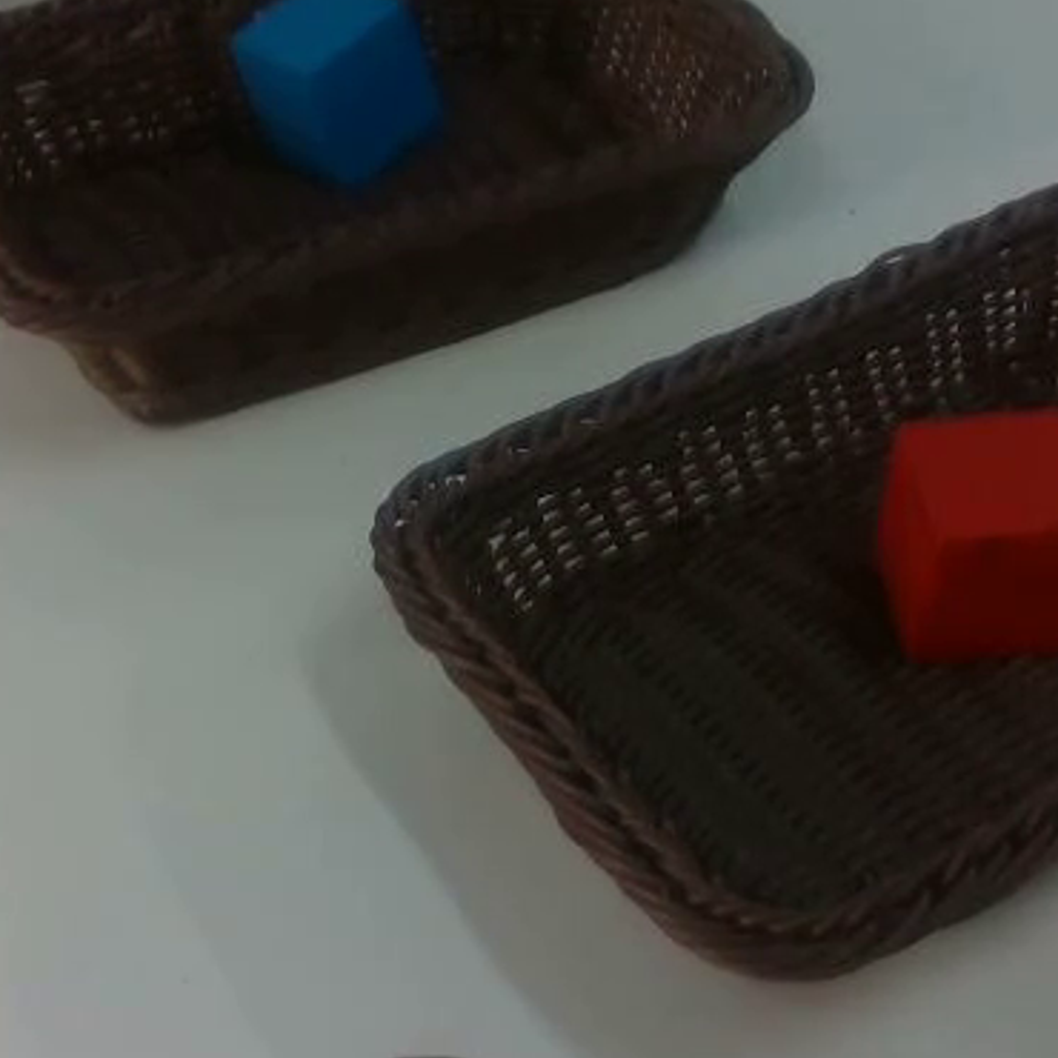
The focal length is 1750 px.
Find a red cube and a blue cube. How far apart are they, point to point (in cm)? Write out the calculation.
Red cube: pixel (990, 536), depth ≈ 46.9 cm
Blue cube: pixel (335, 75), depth ≈ 62.7 cm
Gap across the image ≈ 26.1 cm
Depth gap = 62.7 − 46.9 = 15.8 cm
Total distance = √(gap across the image² + depth gap²) = √(26.1² + 15.8²) = 30.5 cm
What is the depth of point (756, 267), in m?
0.654
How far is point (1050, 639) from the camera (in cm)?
50.2
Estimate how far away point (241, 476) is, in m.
0.587
